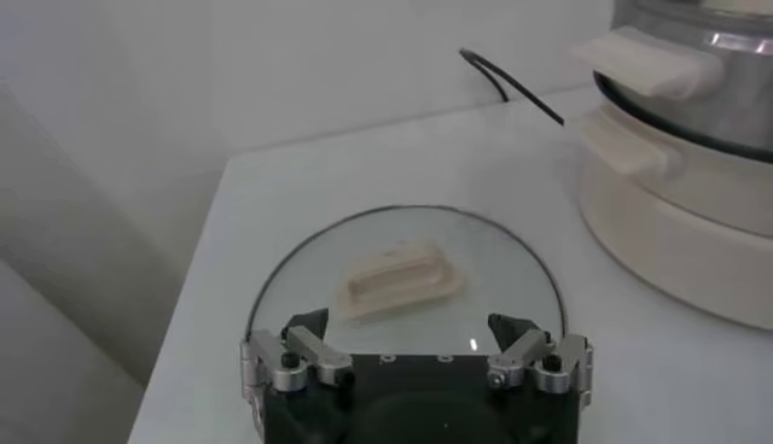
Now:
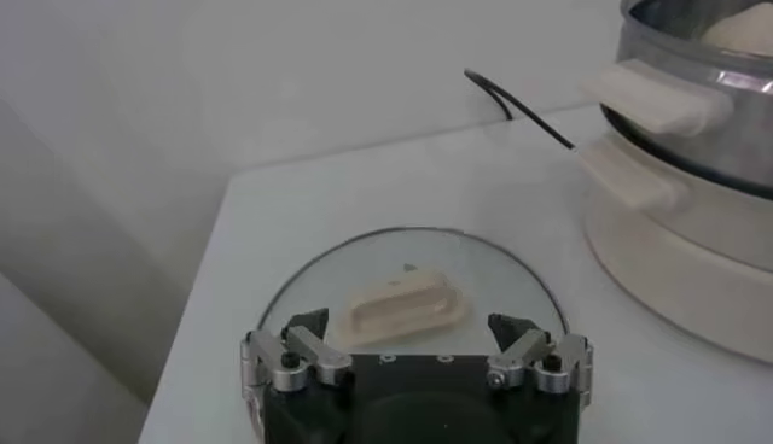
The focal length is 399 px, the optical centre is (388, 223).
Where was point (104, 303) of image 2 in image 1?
[102, 289]
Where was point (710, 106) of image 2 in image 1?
[700, 68]
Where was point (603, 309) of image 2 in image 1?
[597, 281]
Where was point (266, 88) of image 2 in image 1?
[261, 69]
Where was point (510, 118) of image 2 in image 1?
[507, 100]
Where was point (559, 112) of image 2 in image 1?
[555, 93]
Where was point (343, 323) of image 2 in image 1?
[340, 296]
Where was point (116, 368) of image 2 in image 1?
[116, 355]
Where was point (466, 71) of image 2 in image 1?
[461, 50]
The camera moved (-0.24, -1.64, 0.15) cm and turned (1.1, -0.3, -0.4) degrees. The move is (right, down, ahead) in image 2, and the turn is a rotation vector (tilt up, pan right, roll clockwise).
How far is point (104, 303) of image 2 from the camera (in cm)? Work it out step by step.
In image 1: (102, 289)
Lens distortion: small
Corrected for the turn = (102, 289) rotated by (-1.1, 0.3, 0.4) degrees = (104, 295)
Disparity in y = 295 - 303 = -8 px, too small to triangulate
Depth by eye ≈ 73.3 cm
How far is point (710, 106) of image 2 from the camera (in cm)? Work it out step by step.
In image 1: (700, 68)
Lens distortion: small
Corrected for the turn = (700, 68) rotated by (-1.1, 0.3, 0.4) degrees = (702, 78)
Disparity in y = 78 - 106 = -28 px
Pixels from centre = 78 - 223 = -145 px
Depth = (focal length * move down - pixels from centre * move ahead) / disparity = (399 * (-1.64) - (-145) * 0.15) / (-28) = (-654.36 - (-21.75)) / (-28) = -632.61 / (-28) = 22.6 cm
